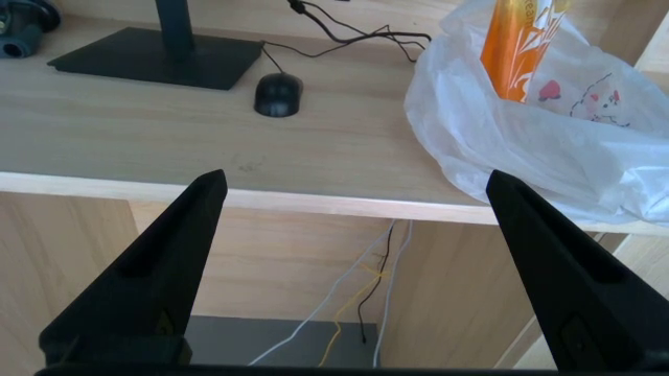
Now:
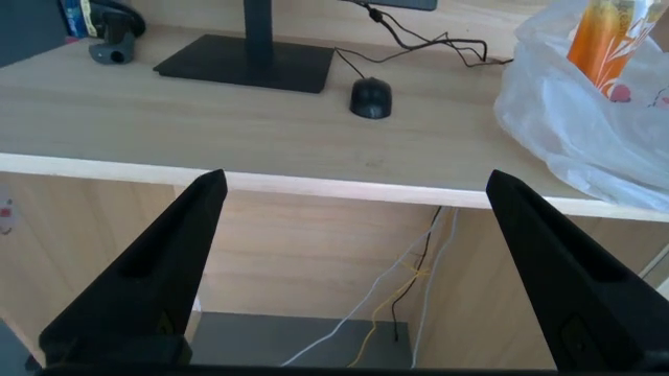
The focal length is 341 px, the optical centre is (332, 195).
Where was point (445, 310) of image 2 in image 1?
[404, 313]
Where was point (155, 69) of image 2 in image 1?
[50, 64]
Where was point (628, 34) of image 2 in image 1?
[535, 25]
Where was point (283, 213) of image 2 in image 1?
[238, 213]
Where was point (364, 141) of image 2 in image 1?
[254, 142]
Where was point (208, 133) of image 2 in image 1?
[81, 133]
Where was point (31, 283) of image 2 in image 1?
out of view
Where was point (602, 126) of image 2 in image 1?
[490, 126]
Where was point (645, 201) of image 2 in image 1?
hidden
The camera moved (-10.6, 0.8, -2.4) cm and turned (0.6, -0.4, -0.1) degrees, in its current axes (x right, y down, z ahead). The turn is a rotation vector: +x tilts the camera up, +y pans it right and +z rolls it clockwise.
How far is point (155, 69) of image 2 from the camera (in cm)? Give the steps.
Same point in image 1: (50, 64)
Lens distortion: small
Corrected for the turn = (50, 64) rotated by (-0.6, 0.4, 0.1) degrees = (55, 68)
Disparity in x = 55 - 155 = -100 px
Pixels from centre = 55 - 332 = -277 px
Depth = (focal length · move right - pixels from centre · move ahead) / disparity = (341 · (-10.6) - (-277) · (-2.4)) / (-100) = (-3614.6 - 664.8) / (-100) = -4279.4 / (-100) = 42.8 cm
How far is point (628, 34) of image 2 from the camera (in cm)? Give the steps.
Same point in image 1: (535, 25)
Lens distortion: small
Corrected for the turn = (535, 25) rotated by (-0.6, 0.4, 0.1) degrees = (537, 29)
Disparity in x = 537 - 628 = -91 px
Pixels from centre = 537 - 332 = 205 px
Depth = (focal length · move right - pixels from centre · move ahead) / disparity = (341 · (-10.6) - 205 · (-2.4)) / (-91) = (-3614.6 - (-492)) / (-91) = -3122.6 / (-91) = 34.3 cm
